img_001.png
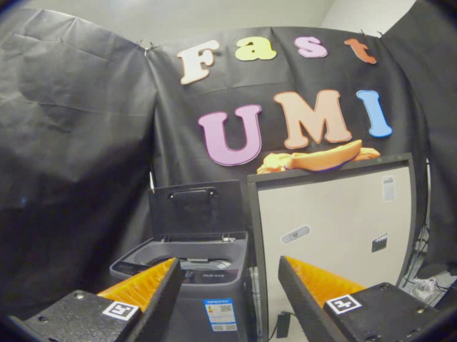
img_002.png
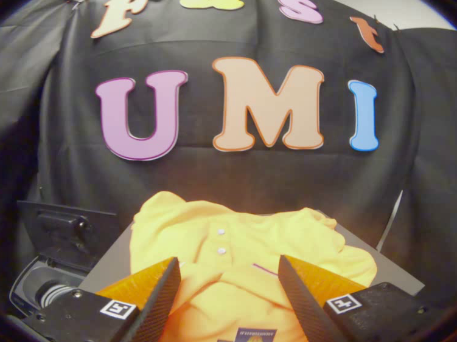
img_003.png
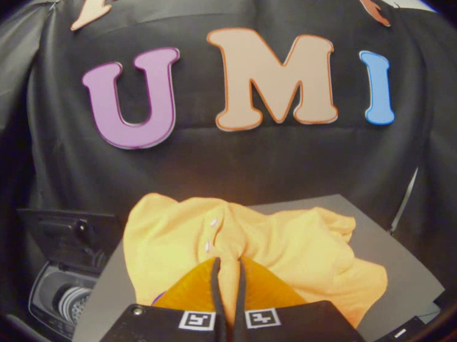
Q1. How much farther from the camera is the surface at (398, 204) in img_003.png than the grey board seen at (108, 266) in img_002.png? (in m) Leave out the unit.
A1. 0.440

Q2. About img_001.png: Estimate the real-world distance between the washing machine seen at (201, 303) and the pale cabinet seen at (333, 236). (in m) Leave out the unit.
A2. 0.332

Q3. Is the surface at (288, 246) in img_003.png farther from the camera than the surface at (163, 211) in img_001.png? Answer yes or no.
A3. No.

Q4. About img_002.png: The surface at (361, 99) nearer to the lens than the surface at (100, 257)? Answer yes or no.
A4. No.

